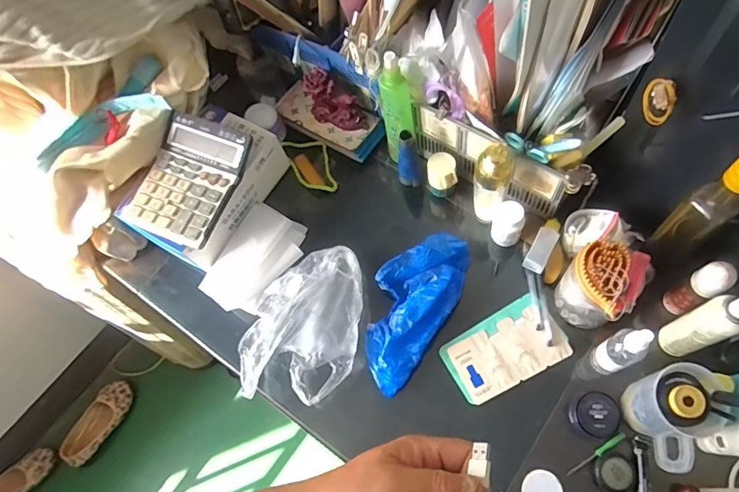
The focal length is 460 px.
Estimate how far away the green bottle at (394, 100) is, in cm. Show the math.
Opposite edges: (386, 51), (398, 159)
Actual span across the view ≈ 15.4 cm
Span in pixels = sqrt((398 - 386)^2 + (159 - 51)^2) = 109 px
Distance from the camera = focal length * actual span / span in pixels = 460 * 15.4 / 109 = 65.0 cm
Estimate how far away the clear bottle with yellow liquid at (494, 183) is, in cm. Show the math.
Opposite edges: (500, 143), (481, 222)
Actual span across the view ≈ 11.1 cm
Span in pixels = sqrt((500 - 481)^2 + (222 - 143)^2) = 81 px
Distance from the camera = focal length * actual span / span in pixels = 460 * 11.1 / 81 = 63.0 cm
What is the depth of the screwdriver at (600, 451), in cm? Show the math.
Opposite edges: (566, 475), (625, 433)
Actual span across the view ≈ 9.1 cm
Span in pixels = sqrt((625 - 566)^2 + (475 - 433)^2) = 72 px
Distance from the camera = focal length * actual span / span in pixels = 460 * 9.1 / 72 = 58.1 cm
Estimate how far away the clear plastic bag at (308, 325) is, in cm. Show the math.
Opposite edges: (313, 251), (312, 405)
Actual span across the view ≈ 20.9 cm
Span in pixels = sqrt((313 - 312)^2 + (405 - 251)^2) = 154 px
Distance from the camera = focal length * actual span / span in pixels = 460 * 20.9 / 154 = 62.4 cm
